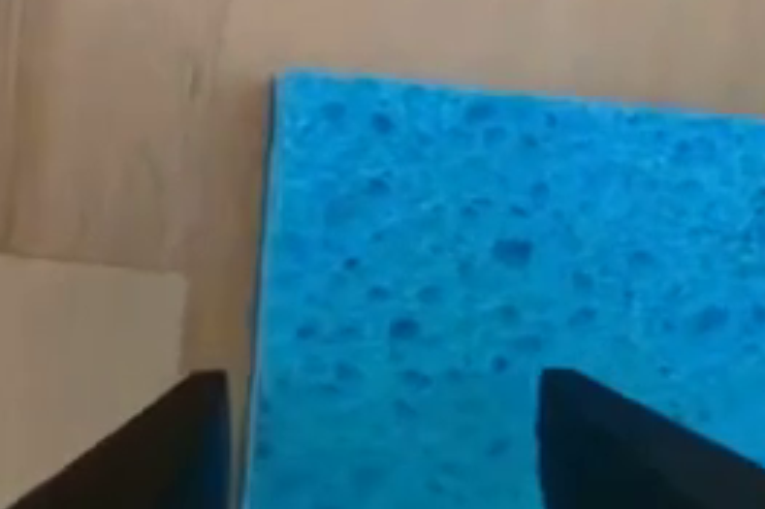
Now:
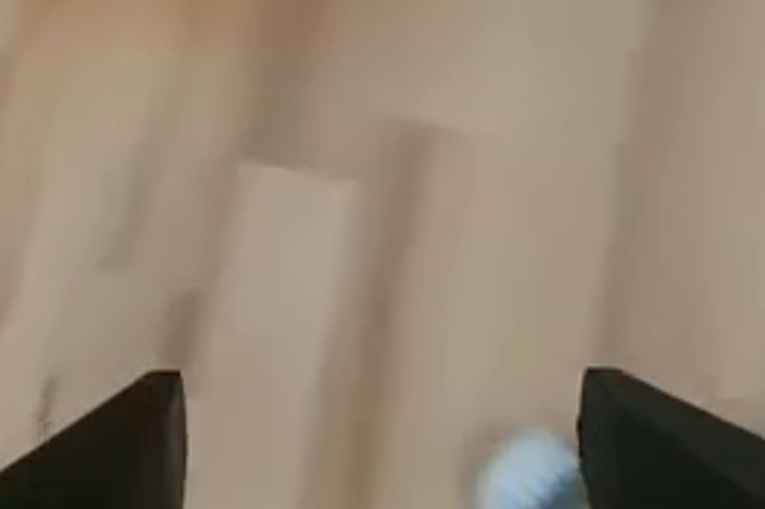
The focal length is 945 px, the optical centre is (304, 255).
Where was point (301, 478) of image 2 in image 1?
out of view
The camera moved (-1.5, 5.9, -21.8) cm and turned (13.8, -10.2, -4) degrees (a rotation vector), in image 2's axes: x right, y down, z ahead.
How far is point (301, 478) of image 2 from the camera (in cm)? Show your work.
In image 1: out of view, so can't triangulate
Depth ~ 32.4 cm
